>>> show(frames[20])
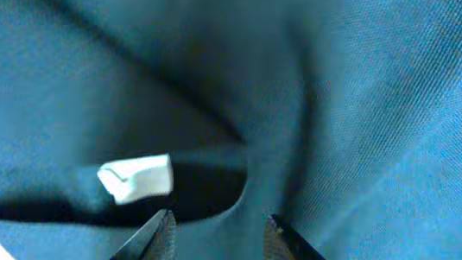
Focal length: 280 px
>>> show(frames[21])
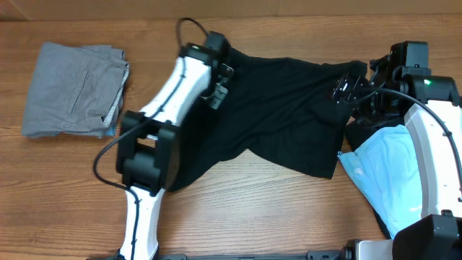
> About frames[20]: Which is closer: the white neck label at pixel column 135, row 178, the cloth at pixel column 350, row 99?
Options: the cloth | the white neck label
the cloth
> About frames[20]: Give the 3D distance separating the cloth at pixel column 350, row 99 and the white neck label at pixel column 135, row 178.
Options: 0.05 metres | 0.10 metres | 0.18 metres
0.10 metres
